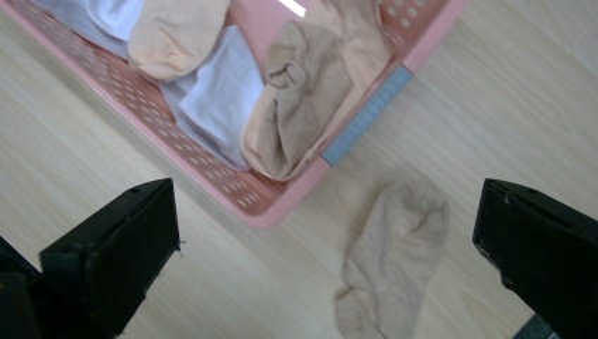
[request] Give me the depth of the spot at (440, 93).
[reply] About 27.7cm.
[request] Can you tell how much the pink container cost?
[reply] No, I can't tell its price from the photo.
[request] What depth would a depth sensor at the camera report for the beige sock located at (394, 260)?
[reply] About 27.7cm.
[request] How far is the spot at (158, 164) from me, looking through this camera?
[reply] About 28.5cm.
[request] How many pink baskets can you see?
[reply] I can see one pink basket.
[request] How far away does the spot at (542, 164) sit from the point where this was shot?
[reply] About 27.4cm.
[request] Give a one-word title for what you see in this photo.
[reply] Socks
